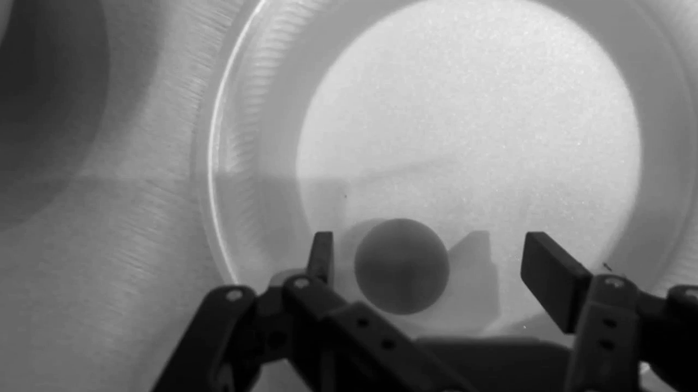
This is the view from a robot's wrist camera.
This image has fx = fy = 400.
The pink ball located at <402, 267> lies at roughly 0.16 metres from the camera.
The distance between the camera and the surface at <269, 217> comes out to 0.18 metres.
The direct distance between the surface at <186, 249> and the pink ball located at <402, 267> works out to 0.11 metres.
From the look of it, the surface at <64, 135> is 0.18 metres from the camera.
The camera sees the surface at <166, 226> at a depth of 0.19 metres.
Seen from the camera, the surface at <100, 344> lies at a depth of 0.20 metres.
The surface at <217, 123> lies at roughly 0.17 metres from the camera.
